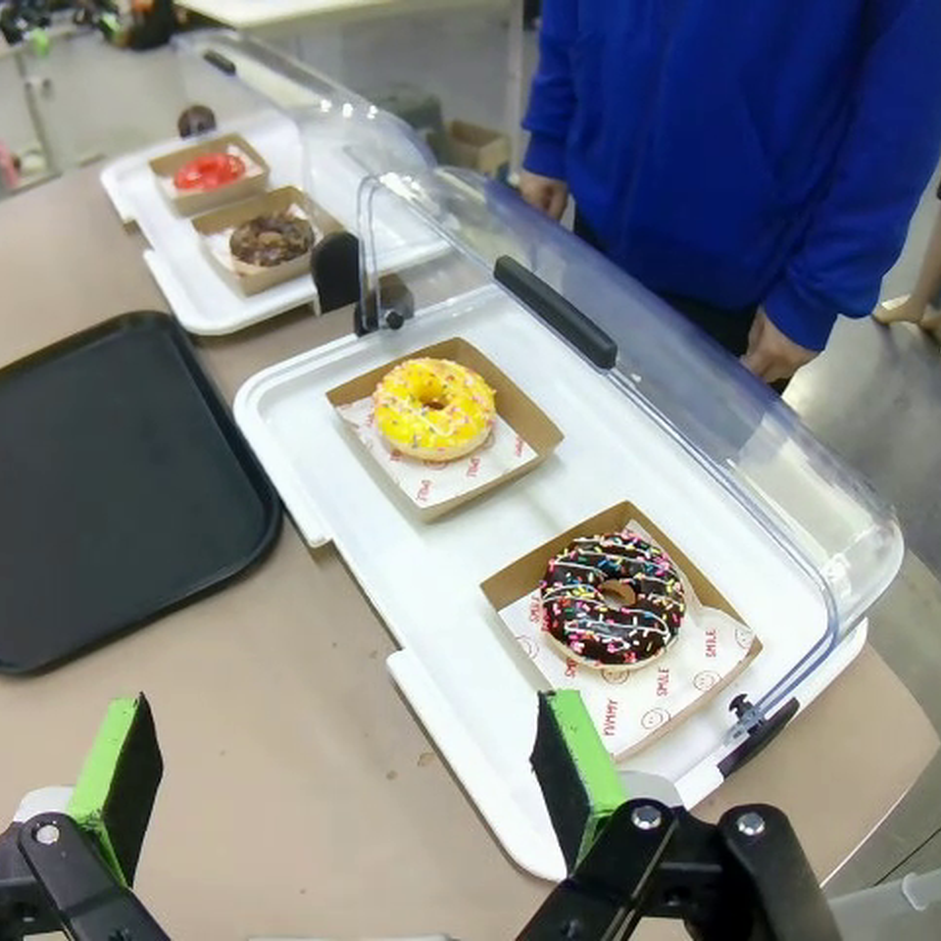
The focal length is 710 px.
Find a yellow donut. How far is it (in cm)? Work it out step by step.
Location: (432, 402)
Edges: (375, 409), (495, 409)
Span in the image = 495 - 375 = 120 px
True span: about 9.1 cm
Depth = focal length * true span / span in the image = 710 * 9.1 / 120 = 53.8 cm
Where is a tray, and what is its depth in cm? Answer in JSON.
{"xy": [104, 491], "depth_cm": 54.5}
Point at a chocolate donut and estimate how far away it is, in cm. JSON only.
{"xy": [269, 240], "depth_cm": 71.0}
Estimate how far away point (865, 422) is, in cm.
165.7
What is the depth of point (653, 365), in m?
0.378
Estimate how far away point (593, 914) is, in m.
0.071
